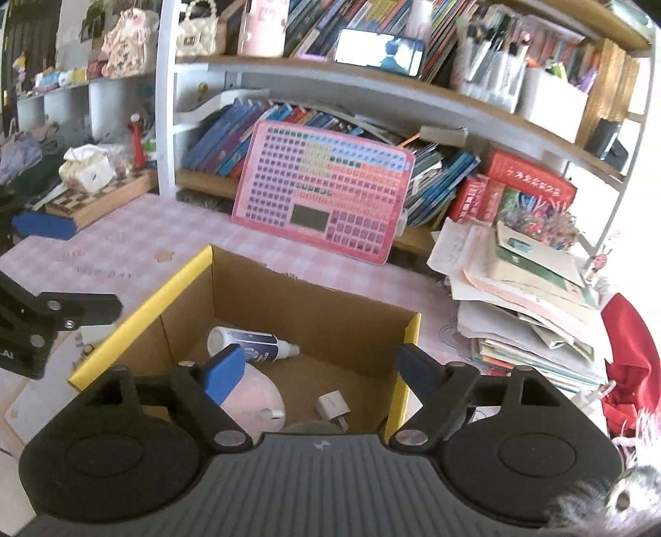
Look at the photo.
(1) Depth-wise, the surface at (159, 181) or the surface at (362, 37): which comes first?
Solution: The surface at (362, 37).
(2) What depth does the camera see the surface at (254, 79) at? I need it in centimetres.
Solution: 69.8 centimeters.
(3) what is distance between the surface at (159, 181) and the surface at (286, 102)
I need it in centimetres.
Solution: 34.8 centimeters.
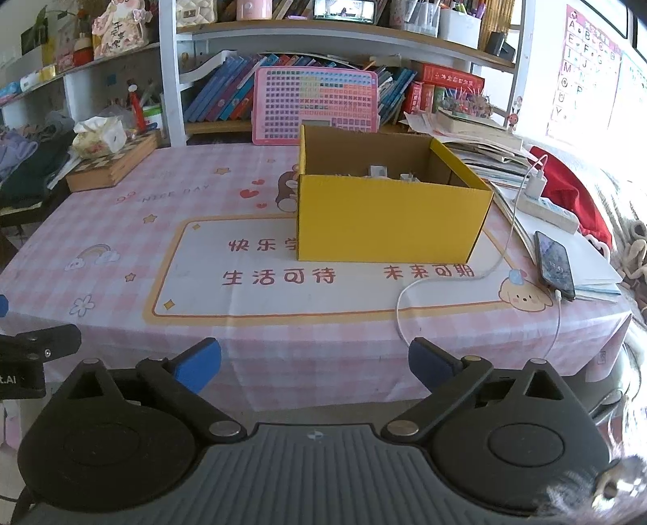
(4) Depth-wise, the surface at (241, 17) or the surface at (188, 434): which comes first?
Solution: The surface at (188, 434).
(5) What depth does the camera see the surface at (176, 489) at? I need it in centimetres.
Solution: 3.5 centimeters.
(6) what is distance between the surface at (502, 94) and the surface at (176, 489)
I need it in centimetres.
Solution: 125.4 centimeters.
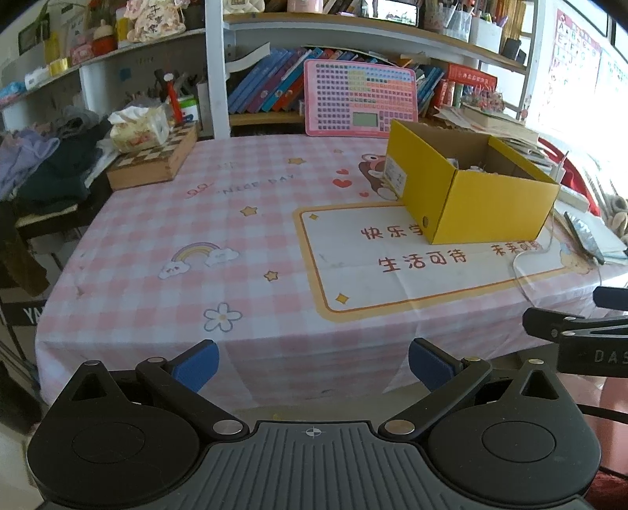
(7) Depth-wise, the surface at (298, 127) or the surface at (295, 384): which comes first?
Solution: The surface at (295, 384).
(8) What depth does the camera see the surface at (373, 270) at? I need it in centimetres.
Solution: 34.5 centimeters.
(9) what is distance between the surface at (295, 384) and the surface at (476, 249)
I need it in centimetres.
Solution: 31.4 centimeters.
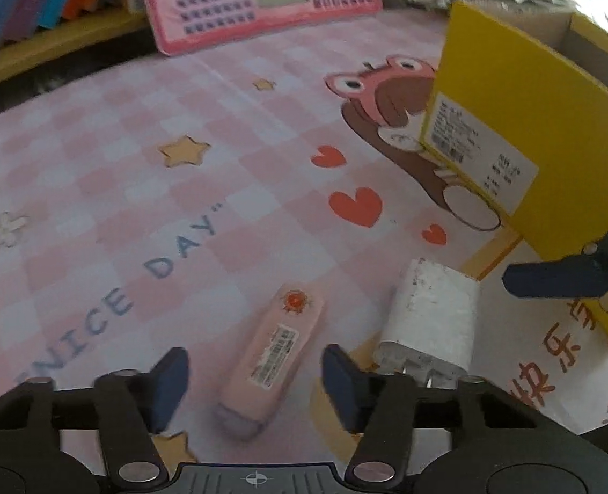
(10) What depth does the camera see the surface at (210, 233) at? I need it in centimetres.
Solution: 22.5 centimeters.
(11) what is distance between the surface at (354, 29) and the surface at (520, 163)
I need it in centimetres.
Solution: 30.6 centimeters.
